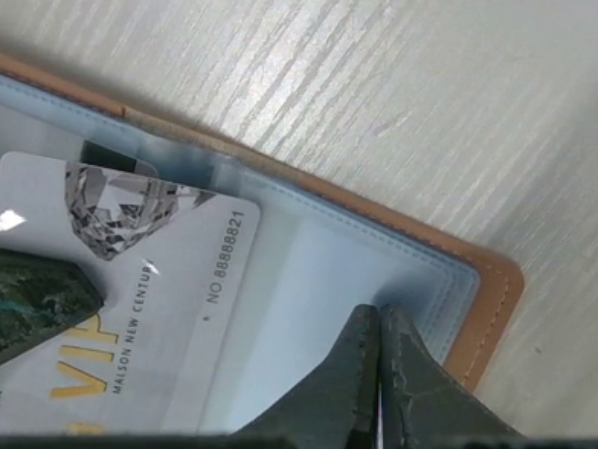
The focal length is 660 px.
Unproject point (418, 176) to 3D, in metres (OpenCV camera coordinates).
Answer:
(0.028, -0.011, 0.148)

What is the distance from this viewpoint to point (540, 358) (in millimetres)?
150

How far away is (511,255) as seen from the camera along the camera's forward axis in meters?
0.15

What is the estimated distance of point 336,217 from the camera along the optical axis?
6.16 inches

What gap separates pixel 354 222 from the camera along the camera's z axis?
0.15 m

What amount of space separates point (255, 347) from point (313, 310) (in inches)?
0.73

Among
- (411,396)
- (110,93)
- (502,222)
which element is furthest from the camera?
(110,93)

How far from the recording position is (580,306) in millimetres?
144

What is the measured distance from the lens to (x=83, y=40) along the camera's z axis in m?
0.16

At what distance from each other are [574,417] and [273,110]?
10.2cm

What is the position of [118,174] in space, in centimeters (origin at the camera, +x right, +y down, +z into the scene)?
(-3.9, -1.1, 15.0)

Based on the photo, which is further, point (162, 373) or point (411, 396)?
point (162, 373)

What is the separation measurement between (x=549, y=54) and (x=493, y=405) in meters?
0.08

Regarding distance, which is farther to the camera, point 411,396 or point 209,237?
point 209,237

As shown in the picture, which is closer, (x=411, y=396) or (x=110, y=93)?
(x=411, y=396)

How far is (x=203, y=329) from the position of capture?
164 millimetres

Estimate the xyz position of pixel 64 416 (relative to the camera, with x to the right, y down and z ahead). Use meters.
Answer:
(-0.058, 0.048, 0.172)

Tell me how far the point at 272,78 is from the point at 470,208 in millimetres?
54

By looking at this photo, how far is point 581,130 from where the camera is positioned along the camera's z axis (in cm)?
13.6

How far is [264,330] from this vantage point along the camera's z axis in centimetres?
16.7

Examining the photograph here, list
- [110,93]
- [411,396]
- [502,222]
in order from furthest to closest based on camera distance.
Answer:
[110,93], [502,222], [411,396]

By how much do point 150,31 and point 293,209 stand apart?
53 millimetres

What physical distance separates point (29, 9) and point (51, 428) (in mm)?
102
